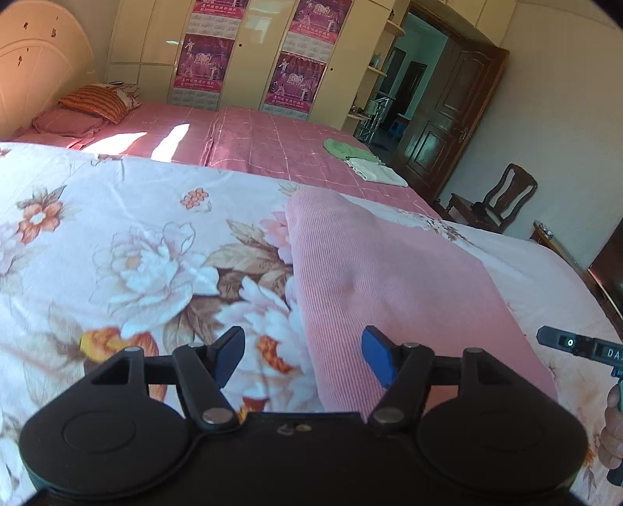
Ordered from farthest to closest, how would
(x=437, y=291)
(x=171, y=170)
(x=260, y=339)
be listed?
1. (x=171, y=170)
2. (x=437, y=291)
3. (x=260, y=339)

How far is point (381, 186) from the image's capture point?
1259 millimetres

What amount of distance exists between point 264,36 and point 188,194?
7.195ft

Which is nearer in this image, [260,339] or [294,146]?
[260,339]

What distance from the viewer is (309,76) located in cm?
201.0

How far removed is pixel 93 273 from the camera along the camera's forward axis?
0.18 metres

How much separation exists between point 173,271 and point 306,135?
148.9 cm

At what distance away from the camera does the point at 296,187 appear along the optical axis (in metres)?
0.37

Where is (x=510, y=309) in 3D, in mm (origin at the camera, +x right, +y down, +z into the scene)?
(303, 64, 345)

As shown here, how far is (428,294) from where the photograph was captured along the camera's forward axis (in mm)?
233

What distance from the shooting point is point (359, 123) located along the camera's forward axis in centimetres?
287.8

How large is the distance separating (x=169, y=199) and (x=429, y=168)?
3290 millimetres

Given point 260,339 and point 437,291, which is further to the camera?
point 437,291

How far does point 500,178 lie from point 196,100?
8.977 feet

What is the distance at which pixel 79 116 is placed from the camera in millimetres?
942

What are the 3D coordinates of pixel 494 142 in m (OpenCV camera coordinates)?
(1.843, -1.190, 2.186)

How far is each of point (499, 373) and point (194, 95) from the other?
2.46 meters

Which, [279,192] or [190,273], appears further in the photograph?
[279,192]

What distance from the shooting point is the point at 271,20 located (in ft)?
5.26

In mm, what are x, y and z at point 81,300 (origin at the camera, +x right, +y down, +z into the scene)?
(-155, 24, 158)

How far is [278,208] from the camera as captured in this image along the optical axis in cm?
32.5

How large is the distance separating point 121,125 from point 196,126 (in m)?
0.41

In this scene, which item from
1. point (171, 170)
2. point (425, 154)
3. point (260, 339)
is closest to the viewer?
point (260, 339)
